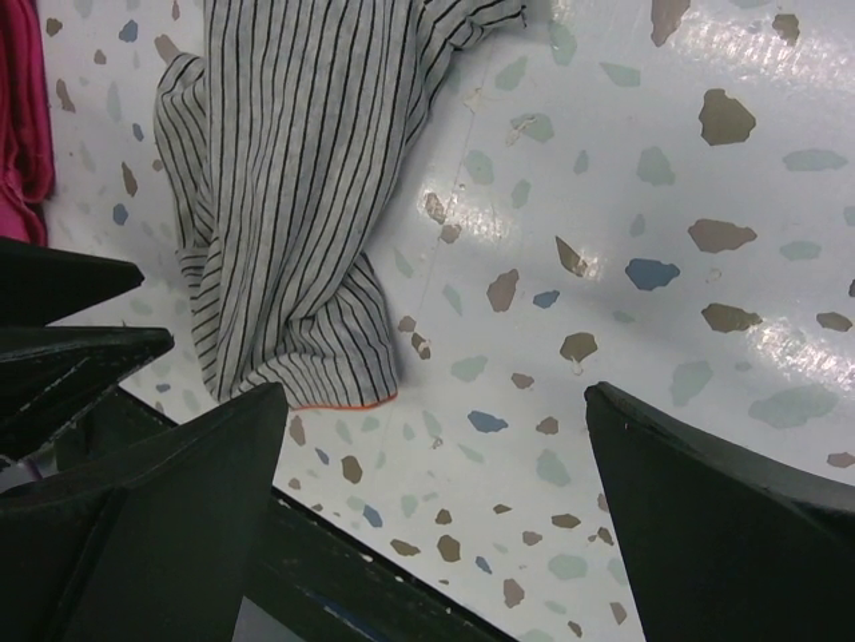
Operator: Suppose you stand behind the camera facing the same way. Which shoulder, right or left, is the striped cloth at <286, 130> closer to?
Robot: Left
Operator: Which side edge of the frame is the striped cloth at <286, 130> farthest from: right or left?
Robot: Right
